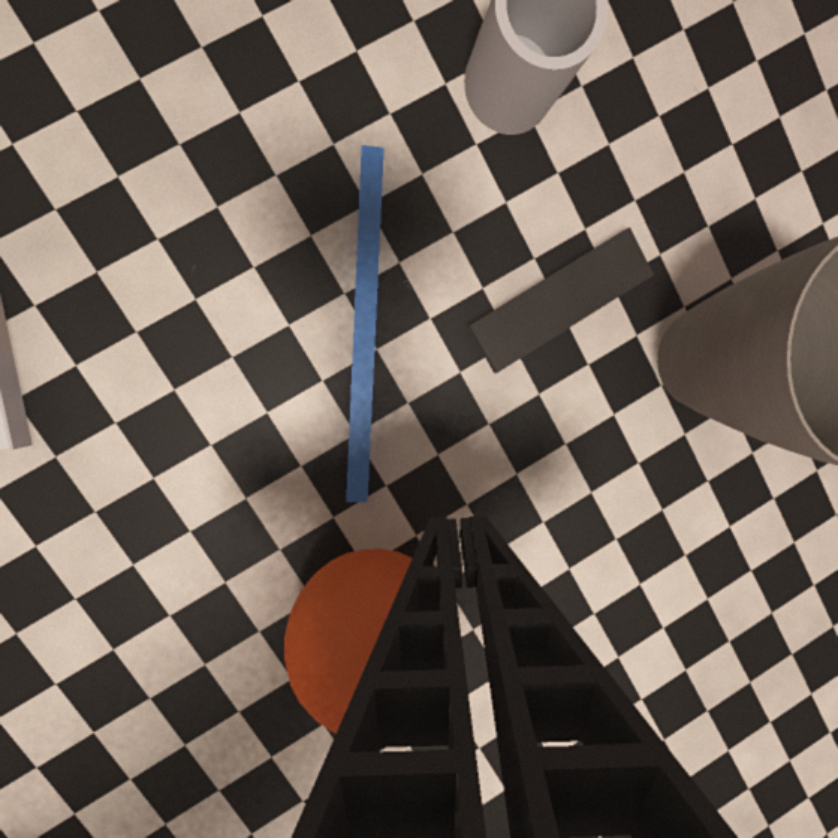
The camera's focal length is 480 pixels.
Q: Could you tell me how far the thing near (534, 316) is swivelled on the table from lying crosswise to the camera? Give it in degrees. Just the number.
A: 31
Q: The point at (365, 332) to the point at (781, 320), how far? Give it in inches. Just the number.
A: 5.7
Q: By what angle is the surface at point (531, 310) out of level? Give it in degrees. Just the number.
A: 0
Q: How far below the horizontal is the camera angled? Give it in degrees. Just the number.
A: 81
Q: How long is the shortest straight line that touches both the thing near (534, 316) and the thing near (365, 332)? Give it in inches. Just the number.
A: 1.6
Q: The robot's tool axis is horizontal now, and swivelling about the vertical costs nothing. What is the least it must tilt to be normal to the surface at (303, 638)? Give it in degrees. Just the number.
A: 34
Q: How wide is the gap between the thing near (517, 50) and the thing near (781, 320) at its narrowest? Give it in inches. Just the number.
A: 3.8
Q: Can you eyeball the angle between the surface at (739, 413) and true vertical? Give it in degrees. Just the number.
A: 9
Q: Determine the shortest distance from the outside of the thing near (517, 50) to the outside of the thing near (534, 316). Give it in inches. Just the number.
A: 2.3
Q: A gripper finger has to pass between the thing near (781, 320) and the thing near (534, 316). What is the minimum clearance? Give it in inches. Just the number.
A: 0.9
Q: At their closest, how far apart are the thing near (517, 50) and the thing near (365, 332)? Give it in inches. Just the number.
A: 1.7
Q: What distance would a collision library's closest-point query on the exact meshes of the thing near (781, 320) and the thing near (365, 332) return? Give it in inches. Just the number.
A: 5.1
